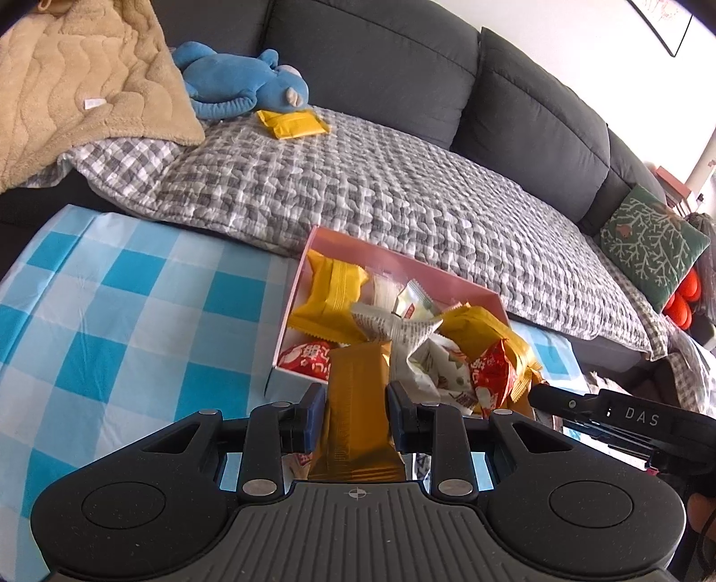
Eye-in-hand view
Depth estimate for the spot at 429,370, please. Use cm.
27.7 cm
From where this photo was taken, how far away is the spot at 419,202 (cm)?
44.7 cm
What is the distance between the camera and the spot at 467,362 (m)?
0.280 m
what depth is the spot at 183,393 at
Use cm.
22.8 cm
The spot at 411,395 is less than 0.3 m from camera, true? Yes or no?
yes
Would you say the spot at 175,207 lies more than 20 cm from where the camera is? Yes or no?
yes
